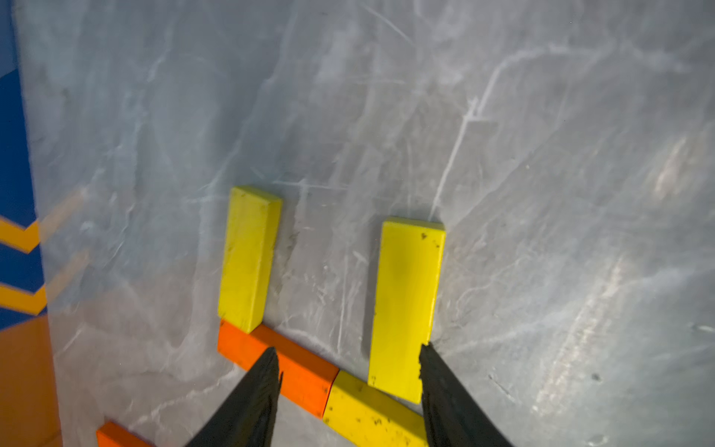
Work out how far left or right the slanted yellow block is from the claw. Answer in cm. A rough figure will do. Tell me briefly.
Estimate: 3 cm to the right.
6 cm forward along the gripper axis — would that still leave it short of the slanted yellow block?
No
